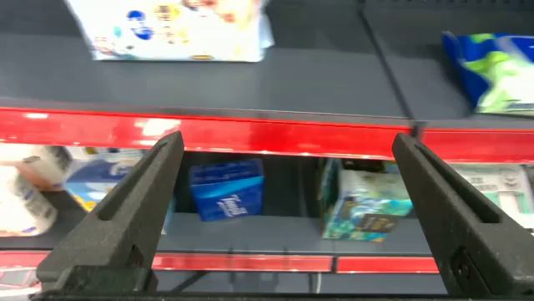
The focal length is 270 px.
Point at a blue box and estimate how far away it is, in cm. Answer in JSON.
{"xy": [227, 188], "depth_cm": 55.4}
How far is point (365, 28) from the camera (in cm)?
42.9
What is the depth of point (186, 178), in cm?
70.6
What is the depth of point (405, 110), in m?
0.306
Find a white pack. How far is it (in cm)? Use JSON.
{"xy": [171, 30], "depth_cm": 30.8}
